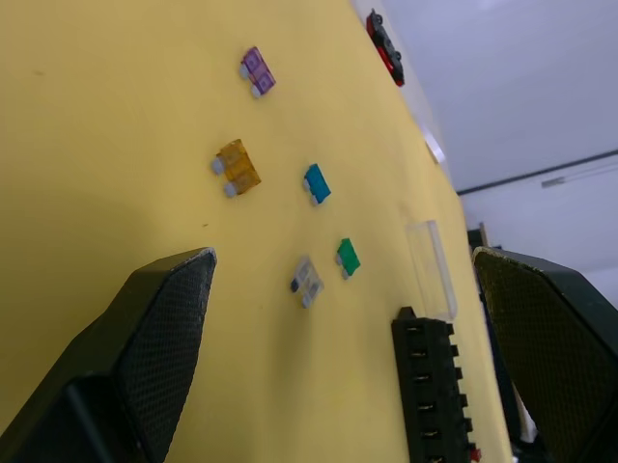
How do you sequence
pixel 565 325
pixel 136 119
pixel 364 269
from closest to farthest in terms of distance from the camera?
pixel 565 325 < pixel 136 119 < pixel 364 269

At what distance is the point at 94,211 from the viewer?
9.2cm

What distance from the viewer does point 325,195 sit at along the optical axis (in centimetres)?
20.2

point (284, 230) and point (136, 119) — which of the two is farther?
point (284, 230)

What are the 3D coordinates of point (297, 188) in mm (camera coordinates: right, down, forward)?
(-4, -20, 187)

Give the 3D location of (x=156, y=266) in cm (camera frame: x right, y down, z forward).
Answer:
(-3.1, 0.8, 7.9)

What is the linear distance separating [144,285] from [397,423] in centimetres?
19.8

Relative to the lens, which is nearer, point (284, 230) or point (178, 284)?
point (178, 284)

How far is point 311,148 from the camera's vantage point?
0.212 metres

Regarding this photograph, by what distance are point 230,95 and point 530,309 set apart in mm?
132

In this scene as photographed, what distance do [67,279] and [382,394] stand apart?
0.180 metres

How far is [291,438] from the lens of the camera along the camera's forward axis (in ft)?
0.441

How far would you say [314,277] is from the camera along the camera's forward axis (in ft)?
0.572

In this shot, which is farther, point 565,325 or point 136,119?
point 136,119

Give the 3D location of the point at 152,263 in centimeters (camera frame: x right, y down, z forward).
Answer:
(-3.3, 0.7, 8.1)

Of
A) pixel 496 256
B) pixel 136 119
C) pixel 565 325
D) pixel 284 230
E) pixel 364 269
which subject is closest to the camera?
pixel 565 325

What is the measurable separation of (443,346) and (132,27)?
232 millimetres

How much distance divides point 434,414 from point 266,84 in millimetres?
206

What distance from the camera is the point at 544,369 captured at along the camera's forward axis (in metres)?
0.070

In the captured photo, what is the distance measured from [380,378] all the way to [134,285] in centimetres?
17.8

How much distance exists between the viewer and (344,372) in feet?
0.590

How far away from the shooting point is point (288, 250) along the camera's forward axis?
0.164 meters

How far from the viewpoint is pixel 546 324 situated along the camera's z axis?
0.070m
